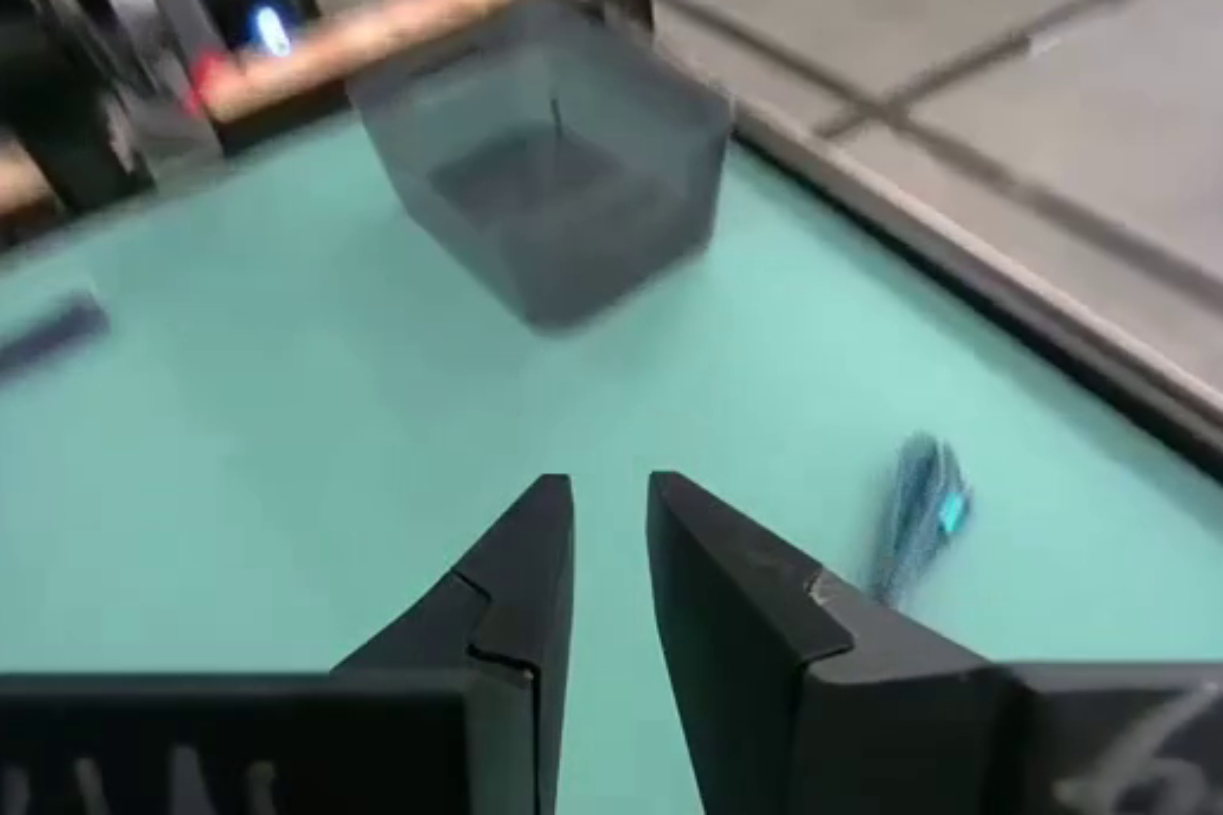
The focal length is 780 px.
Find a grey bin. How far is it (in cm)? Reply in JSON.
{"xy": [548, 138], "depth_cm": 51.6}
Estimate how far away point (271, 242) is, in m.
0.484
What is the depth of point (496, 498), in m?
0.345
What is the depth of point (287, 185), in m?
0.518
